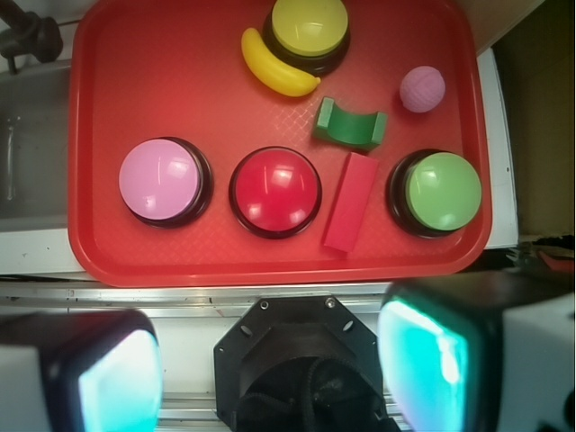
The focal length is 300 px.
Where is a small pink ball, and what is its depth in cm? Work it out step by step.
Pixel: (423, 87)
Edge pixels: (400, 89), (445, 89)
Apparent span = 445 − 400 = 45 px
Actual span ≈ 4.1 cm
Distance from the camera = focal length × actual span / apparent span = 300 × 4.1 / 45 = 27.3 cm
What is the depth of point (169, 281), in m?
0.28
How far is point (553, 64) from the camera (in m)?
0.25
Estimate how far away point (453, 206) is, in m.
0.26
